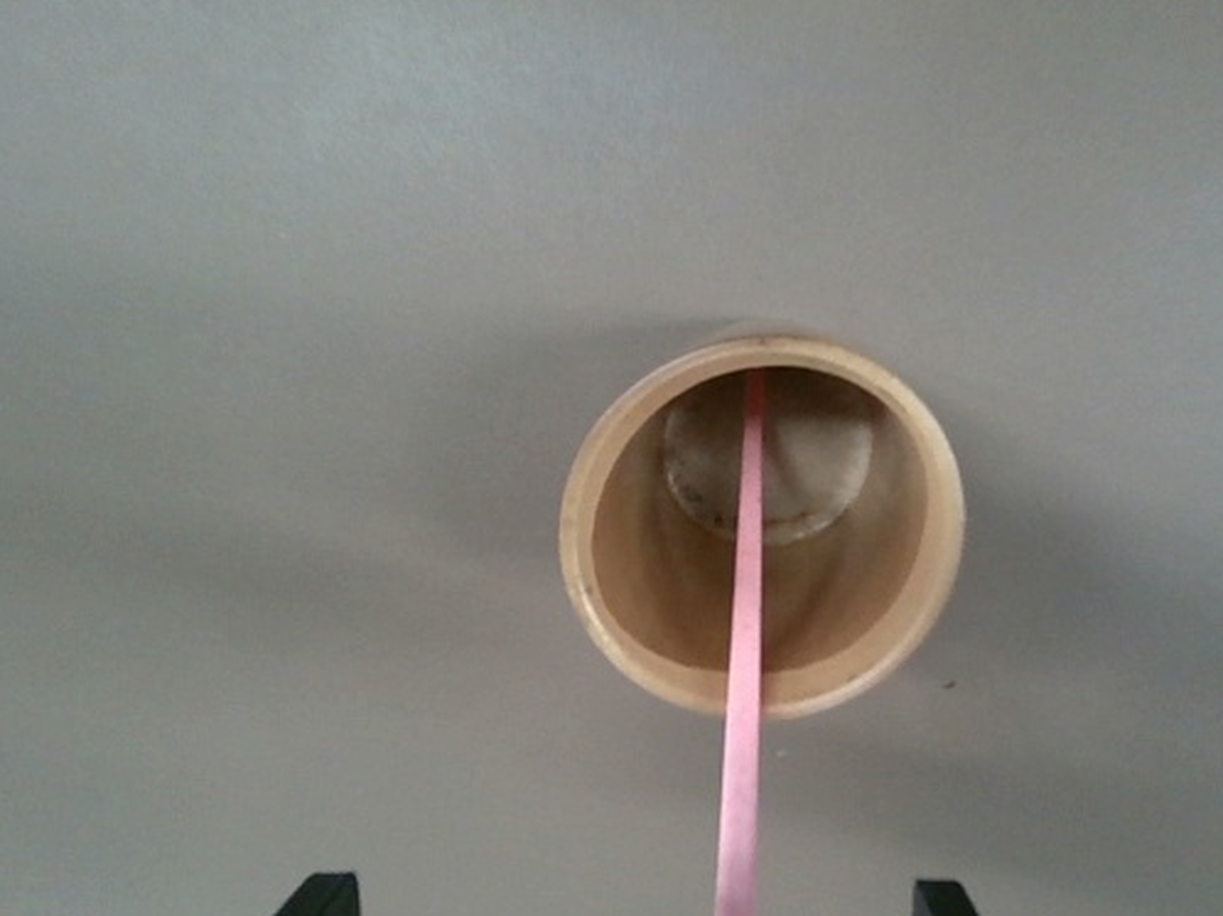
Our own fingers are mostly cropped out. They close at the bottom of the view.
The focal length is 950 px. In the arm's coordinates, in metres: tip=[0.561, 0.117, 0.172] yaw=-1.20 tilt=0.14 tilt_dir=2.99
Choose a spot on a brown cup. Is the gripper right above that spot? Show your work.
Brown cup: at (858, 526)
Where the gripper would land: (708, 606)
Gap right in the image ≈ 0.048 m
Gap up in the image ≈ 0.037 m
Image right, in the arm's axes = (cos(yaw), sin(yaw)) = (cos(-1.20), sin(-1.20)) = (0.362, -0.932)
Image up, in the arm's axes = (-sin(yaw), cos(yaw)) = (0.932, 0.362)
Move = gap right · image right + gap up · image up = 0.048 · (0.362, -0.932) + 0.037 · (0.932, 0.362) = (0.052, -0.031) m
New position = tip + move = (0.561, 0.117) + (0.052, -0.031) = (0.613, 0.086) m
Distance to move = √(0.052² + (-0.031)²) = 0.061 m
Lined up (within 0.02 m)? 0.061 ≥ 0.02, so no
